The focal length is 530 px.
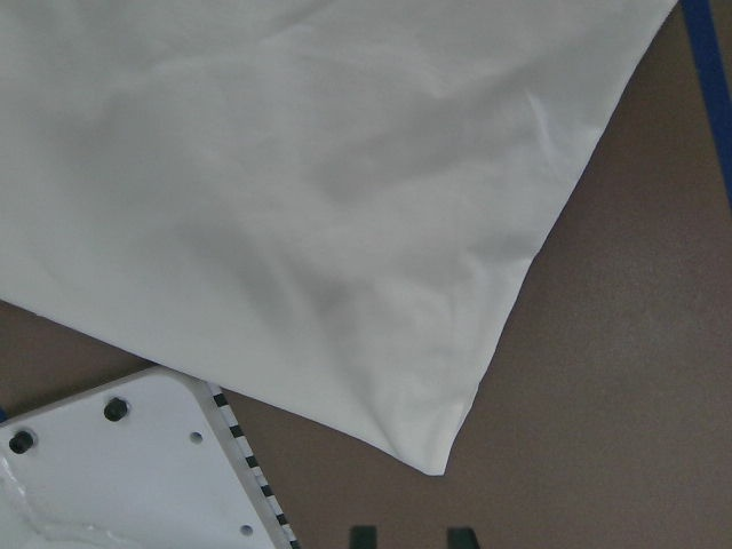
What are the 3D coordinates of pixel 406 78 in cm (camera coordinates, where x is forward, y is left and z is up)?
(19.3, -1.4, 7.1)

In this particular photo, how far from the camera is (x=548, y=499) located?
0.25 meters

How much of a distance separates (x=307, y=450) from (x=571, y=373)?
129 millimetres

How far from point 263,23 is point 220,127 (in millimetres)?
42

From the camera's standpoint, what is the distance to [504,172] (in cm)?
20.4

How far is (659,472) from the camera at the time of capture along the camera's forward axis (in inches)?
9.55

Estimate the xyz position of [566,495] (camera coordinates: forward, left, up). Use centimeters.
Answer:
(25.0, -9.4, -10.6)

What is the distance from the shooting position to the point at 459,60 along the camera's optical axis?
191 millimetres

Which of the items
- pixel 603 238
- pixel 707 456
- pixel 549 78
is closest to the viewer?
pixel 549 78

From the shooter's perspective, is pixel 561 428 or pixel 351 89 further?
pixel 561 428

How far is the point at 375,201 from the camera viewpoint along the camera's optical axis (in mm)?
211

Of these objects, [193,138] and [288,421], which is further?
[288,421]

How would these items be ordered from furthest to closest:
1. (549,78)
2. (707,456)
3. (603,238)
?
1. (707,456)
2. (603,238)
3. (549,78)

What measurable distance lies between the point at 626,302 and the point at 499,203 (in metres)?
0.07

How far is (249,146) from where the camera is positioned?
0.681 feet

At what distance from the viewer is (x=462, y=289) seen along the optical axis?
8.69 inches

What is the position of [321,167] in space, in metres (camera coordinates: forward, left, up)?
(0.206, 0.018, 0.041)

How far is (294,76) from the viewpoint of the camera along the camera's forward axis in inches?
7.85

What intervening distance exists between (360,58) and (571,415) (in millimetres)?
177

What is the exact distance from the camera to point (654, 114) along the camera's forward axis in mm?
198

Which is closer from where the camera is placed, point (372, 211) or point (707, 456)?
point (372, 211)

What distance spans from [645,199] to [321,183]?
0.13 metres

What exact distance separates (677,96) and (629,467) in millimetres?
162
